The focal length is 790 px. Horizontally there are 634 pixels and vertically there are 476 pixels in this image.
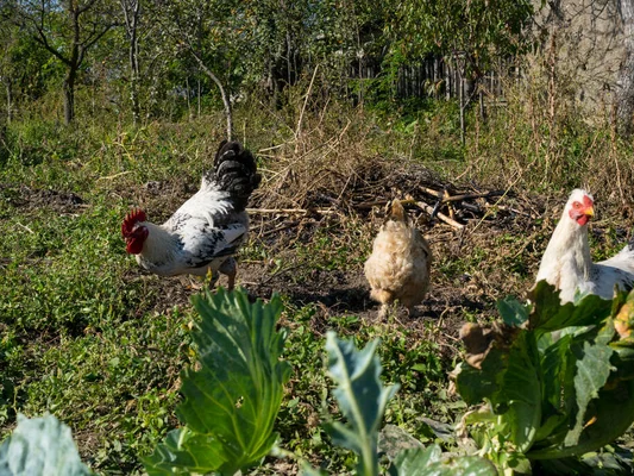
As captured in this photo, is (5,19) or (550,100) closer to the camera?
(550,100)

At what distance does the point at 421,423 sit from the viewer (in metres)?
3.66

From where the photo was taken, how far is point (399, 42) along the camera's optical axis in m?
13.4

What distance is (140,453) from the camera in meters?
3.31

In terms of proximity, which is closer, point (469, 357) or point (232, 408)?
point (232, 408)

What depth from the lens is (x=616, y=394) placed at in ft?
8.15

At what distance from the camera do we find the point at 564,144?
8.21 m

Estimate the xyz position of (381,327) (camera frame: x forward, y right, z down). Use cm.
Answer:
(481, 39, 55)

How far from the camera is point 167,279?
6597mm

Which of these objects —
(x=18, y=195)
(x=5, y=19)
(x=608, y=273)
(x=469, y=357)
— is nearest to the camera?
(x=469, y=357)

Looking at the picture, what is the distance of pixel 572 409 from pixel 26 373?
3354 mm

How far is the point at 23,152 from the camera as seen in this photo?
39.8ft

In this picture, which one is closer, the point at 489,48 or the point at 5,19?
the point at 489,48

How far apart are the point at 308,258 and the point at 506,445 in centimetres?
412

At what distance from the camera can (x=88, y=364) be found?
14.8 feet

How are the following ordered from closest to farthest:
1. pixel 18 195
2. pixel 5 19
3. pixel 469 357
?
1. pixel 469 357
2. pixel 18 195
3. pixel 5 19

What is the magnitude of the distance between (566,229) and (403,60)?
41.0 ft

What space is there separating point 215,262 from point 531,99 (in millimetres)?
4089

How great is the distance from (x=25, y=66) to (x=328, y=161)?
53.5 feet

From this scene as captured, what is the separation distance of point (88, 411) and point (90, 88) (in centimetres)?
1288

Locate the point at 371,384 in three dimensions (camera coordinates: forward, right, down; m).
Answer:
(1.00, 0.07, 0.19)

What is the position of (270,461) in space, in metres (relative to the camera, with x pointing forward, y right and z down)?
(3.47, -0.20, 0.98)

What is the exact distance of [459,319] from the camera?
532cm
